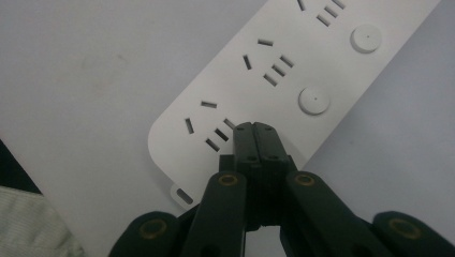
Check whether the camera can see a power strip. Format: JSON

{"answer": true}

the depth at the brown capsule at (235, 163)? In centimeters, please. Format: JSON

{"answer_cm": null}

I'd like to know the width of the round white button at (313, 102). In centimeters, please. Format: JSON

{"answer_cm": 1.4}

